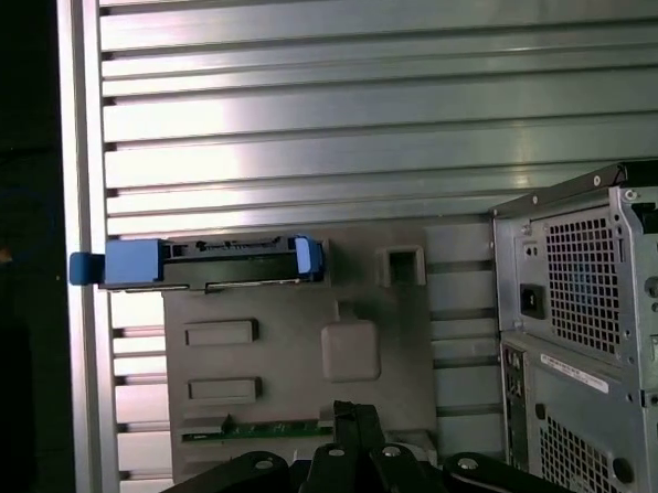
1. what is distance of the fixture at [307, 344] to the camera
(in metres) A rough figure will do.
0.36 m.
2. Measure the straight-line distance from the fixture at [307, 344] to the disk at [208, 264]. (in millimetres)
167 mm.
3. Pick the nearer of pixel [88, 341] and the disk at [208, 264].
The disk at [208, 264].
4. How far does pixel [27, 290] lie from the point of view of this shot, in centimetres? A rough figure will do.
119 cm.
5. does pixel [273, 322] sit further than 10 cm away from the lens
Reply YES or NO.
YES.
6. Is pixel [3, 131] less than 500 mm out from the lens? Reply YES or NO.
NO.
